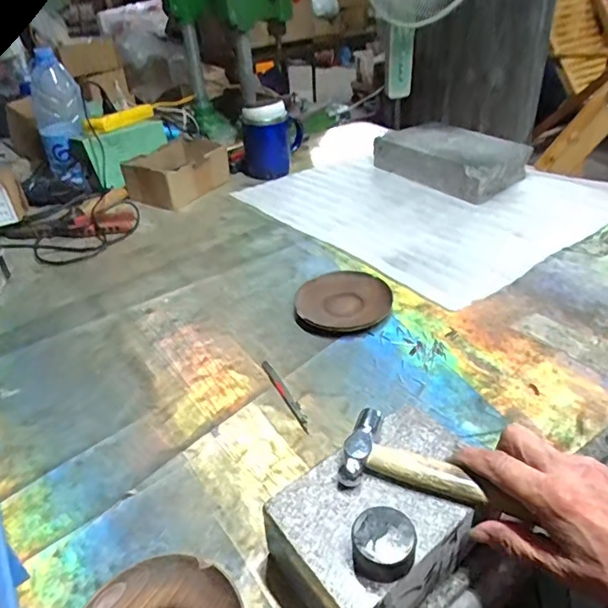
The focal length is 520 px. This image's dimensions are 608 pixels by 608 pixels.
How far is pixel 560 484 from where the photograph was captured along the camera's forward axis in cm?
30.0

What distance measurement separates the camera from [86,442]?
0.498m

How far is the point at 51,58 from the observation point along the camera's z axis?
95.2 centimetres

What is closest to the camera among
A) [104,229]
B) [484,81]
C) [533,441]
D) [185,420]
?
[533,441]

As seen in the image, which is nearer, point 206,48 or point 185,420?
point 185,420

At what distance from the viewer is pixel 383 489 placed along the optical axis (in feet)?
1.186

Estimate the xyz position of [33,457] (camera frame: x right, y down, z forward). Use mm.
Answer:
(-250, 142, 482)

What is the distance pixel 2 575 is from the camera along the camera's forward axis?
31.3cm

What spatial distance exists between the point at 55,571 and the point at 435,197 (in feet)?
2.448

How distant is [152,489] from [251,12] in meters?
0.961

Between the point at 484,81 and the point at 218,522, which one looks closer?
the point at 218,522

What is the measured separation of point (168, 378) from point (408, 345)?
262 mm

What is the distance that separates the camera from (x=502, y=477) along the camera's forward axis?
322mm

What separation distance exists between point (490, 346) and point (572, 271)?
0.664 feet

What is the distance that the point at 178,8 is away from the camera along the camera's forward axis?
45.43 inches

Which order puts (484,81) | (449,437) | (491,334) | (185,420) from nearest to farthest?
(449,437)
(185,420)
(491,334)
(484,81)

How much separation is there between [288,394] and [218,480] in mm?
115

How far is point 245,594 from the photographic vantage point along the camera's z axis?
0.370 meters

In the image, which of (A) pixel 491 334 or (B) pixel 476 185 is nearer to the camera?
(A) pixel 491 334

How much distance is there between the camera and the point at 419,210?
2.834 feet

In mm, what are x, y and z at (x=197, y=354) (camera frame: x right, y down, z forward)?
(-118, 56, 581)

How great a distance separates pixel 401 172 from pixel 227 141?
464 mm

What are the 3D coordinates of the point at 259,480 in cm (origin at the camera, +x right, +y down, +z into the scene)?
(-3.8, 15.0, 44.4)
